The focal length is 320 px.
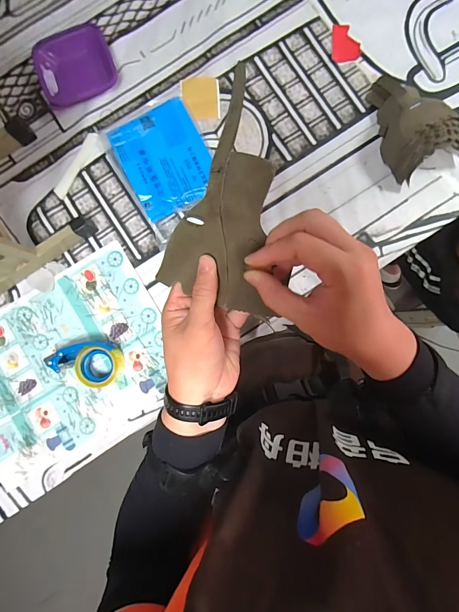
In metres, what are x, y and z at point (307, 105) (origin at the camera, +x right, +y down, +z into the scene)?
(0.200, -0.511, 0.816)

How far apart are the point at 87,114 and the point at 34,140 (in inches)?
6.16

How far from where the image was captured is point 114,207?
0.821 meters

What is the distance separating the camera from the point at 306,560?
0.720ft

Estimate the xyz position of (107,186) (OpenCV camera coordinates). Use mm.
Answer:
(-315, -310, 829)

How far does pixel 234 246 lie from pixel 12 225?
2.660 ft

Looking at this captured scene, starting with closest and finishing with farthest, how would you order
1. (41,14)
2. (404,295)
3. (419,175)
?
(419,175)
(41,14)
(404,295)

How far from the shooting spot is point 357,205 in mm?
805

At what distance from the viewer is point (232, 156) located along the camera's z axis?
0.294 metres

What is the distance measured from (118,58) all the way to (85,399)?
2.937ft

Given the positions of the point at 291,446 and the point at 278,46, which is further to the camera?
the point at 278,46

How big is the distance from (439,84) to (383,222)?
1.260 feet

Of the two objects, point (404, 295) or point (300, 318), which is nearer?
point (300, 318)

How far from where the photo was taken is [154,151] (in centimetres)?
80.7

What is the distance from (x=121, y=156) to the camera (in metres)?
0.813

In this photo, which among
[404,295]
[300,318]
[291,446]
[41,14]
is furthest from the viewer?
[404,295]

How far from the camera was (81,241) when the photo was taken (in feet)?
2.757

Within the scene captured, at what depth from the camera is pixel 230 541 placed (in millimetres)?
245

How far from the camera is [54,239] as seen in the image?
0.785 meters

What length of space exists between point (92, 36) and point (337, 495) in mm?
1114

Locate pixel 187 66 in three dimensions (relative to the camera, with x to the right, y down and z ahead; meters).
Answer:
(-0.108, -0.623, 0.833)

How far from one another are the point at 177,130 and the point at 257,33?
13.35 inches

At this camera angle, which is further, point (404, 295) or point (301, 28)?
point (404, 295)
